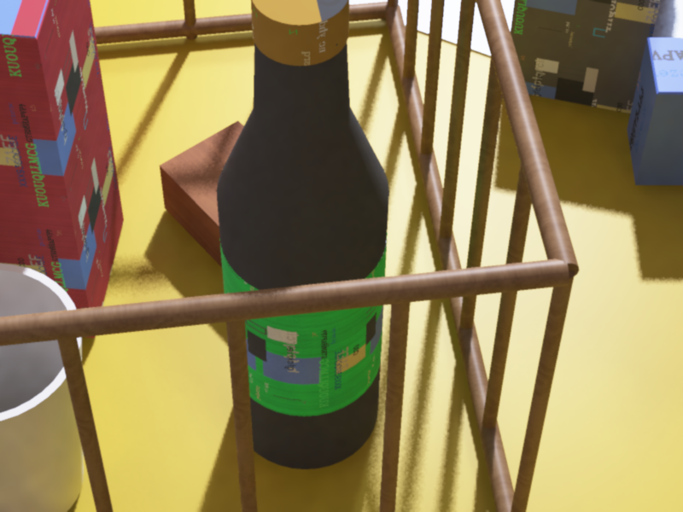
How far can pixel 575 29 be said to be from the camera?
0.734m

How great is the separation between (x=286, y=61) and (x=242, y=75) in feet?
0.988

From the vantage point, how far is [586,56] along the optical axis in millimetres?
745

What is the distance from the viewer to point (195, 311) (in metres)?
0.472

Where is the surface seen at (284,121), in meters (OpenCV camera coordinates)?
(-0.018, -0.043, 0.505)

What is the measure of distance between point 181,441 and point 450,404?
0.369ft

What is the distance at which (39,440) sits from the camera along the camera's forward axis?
56.9 cm

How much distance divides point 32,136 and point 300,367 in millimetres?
130

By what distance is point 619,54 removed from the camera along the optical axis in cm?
73.8

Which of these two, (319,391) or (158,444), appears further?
(158,444)

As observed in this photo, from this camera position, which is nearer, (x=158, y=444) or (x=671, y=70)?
(x=158, y=444)

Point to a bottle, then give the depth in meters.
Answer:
[306,232], 0.530 meters

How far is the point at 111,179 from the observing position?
0.687m

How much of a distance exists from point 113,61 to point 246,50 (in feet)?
0.215

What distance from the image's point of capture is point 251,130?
523 mm

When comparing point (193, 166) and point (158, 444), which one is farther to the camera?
point (193, 166)

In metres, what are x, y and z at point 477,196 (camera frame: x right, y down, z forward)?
(0.052, -0.023, 0.608)

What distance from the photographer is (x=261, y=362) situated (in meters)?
0.591
